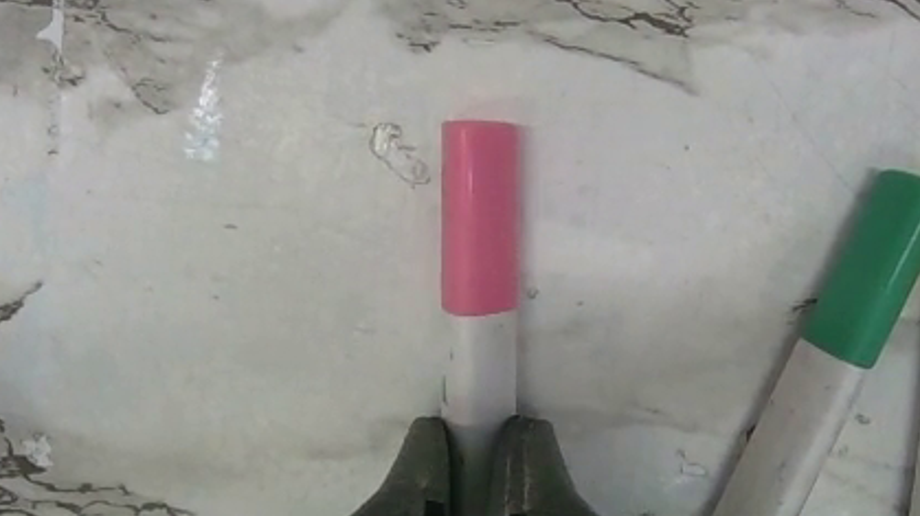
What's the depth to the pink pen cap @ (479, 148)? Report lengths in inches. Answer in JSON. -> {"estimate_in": 5}
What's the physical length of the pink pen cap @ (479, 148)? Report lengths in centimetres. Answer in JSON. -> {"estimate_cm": 3}
